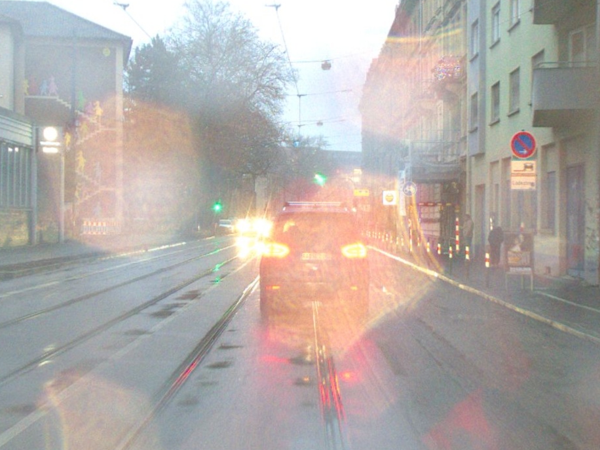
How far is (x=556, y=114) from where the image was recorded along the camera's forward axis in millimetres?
23756

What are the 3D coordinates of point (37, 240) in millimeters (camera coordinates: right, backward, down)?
(-12733, -51553, 729)

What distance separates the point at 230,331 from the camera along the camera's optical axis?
16567mm

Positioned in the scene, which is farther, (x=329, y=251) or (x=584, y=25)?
(x=584, y=25)

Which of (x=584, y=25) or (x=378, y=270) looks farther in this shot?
(x=584, y=25)

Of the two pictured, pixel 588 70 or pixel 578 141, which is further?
pixel 578 141

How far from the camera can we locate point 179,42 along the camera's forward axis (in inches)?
3073

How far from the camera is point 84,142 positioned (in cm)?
7817

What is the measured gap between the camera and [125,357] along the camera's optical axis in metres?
11.9

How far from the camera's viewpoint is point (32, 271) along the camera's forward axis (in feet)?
103

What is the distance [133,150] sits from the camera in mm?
75969

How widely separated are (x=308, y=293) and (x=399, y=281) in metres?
1.45

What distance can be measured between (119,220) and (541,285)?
5791 centimetres

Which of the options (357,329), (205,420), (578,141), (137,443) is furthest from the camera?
(578,141)

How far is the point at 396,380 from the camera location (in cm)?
1058

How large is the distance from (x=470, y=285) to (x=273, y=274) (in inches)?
341

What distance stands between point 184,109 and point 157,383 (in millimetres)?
63012

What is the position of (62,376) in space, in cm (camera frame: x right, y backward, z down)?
(-231, -1037, 141)

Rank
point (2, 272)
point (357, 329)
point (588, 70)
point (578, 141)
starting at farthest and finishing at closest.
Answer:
point (2, 272) > point (578, 141) > point (588, 70) > point (357, 329)

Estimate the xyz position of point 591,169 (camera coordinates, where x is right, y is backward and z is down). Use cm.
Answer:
(703, -2533, -127)

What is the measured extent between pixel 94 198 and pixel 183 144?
33.4 feet

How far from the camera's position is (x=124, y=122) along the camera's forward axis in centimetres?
7863

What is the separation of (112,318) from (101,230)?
197ft
